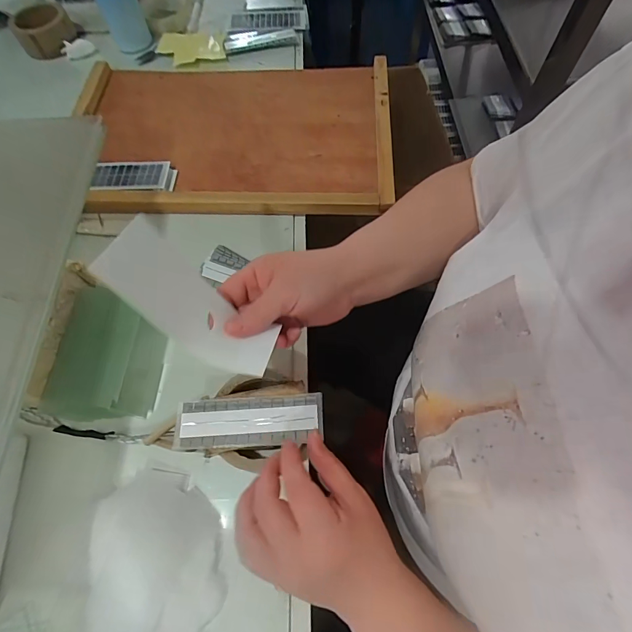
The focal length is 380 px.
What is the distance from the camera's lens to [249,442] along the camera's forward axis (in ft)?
1.129

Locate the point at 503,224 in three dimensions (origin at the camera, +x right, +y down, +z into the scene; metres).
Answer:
(0.138, -0.068, 0.279)

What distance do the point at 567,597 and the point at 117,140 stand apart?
0.691m

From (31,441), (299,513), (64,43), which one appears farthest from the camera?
(64,43)

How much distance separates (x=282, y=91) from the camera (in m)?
0.602

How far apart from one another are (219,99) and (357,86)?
0.219 meters

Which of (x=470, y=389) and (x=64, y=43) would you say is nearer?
(x=470, y=389)

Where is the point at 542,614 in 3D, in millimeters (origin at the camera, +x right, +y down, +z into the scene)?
(122, 161, 203)

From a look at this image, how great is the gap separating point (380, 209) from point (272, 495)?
364mm

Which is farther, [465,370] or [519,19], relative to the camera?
[519,19]

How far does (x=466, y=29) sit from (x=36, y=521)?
5.340ft

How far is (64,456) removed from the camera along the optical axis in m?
0.375

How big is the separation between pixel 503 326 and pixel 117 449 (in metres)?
0.366

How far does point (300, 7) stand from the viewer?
706 mm

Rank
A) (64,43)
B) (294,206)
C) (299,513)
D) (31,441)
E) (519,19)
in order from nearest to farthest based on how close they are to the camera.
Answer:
(299,513), (31,441), (294,206), (64,43), (519,19)

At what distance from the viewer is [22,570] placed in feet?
1.113

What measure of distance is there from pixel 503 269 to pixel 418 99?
0.814m

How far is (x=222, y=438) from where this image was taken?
34.6 cm

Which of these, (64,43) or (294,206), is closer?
(294,206)

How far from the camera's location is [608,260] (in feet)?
0.664

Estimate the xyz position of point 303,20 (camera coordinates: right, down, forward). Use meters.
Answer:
(-0.023, -0.536, 0.686)

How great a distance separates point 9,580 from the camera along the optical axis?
33.6cm

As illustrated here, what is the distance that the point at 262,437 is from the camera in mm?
345
